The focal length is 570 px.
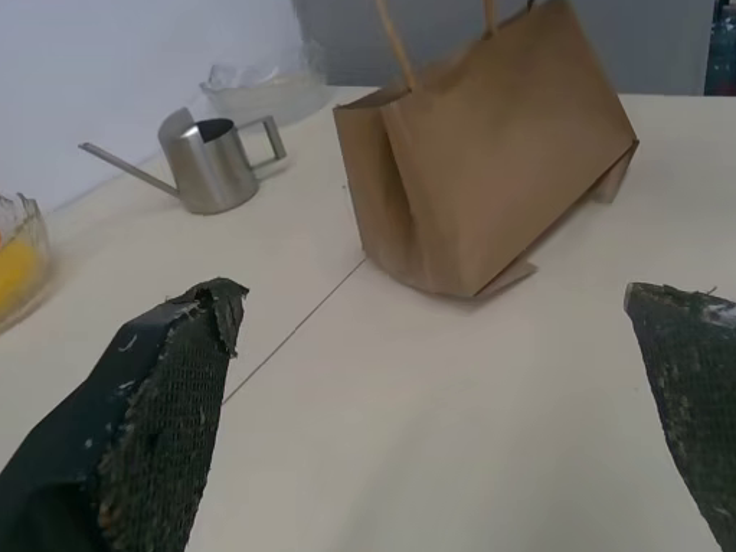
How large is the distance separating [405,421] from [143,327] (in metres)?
0.23

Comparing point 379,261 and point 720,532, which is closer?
point 720,532

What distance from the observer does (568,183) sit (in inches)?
15.30

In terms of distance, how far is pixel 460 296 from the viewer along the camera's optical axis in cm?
34.7

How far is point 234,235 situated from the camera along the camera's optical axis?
1.652ft

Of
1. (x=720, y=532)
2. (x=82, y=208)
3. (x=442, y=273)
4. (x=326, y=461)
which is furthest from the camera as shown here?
(x=82, y=208)

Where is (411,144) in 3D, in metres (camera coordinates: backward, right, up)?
(-0.322, 0.025, 0.075)

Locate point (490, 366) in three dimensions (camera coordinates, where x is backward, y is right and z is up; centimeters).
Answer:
(-31.0, 6.7, -5.0)

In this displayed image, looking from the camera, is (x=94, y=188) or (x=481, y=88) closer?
(x=481, y=88)

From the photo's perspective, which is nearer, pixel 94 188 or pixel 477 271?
pixel 477 271

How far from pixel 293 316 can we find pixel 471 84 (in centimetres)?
19.1

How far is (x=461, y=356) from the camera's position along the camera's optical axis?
0.32 m

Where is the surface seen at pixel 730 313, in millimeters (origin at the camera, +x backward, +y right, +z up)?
(-75, 50, -5)

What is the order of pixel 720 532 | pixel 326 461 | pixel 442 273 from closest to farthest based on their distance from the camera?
pixel 720 532 → pixel 326 461 → pixel 442 273

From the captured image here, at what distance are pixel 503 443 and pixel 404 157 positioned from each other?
164mm

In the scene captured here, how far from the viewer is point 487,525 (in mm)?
239

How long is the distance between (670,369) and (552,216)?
306 millimetres

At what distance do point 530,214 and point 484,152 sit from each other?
5.2 centimetres

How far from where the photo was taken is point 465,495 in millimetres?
252

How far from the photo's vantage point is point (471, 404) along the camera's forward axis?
293 mm

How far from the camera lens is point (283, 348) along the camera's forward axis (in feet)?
1.19

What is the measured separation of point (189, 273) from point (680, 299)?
1.403ft

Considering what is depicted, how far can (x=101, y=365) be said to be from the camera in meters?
0.07
